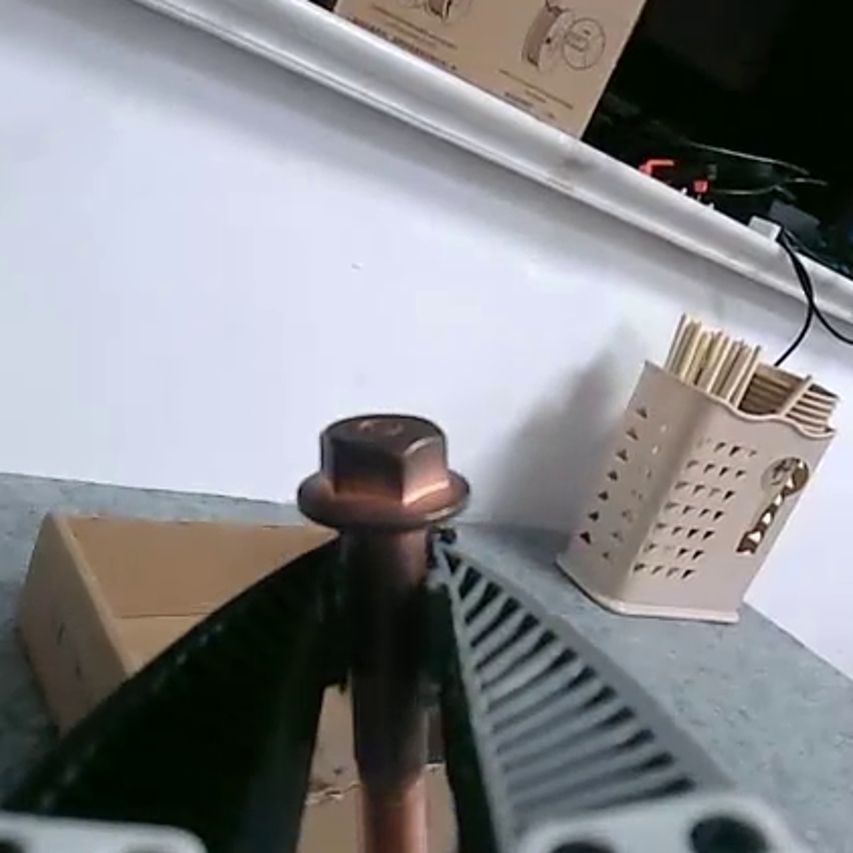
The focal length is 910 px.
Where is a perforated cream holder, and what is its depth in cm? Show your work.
Location: (700, 484)
Edges: (640, 616), (757, 363)
Apparent size = √((757 − 640)² + (616 − 363)²) = 279 px
Actual size ≈ 19.4 cm
Distance = focal length × actual size / apparent size = 910 × 19.4 / 279 = 63.3 cm
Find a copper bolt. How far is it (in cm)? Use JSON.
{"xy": [383, 540], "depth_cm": 11.7}
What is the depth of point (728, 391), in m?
0.624
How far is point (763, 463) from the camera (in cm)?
61.5
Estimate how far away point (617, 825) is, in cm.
7.5
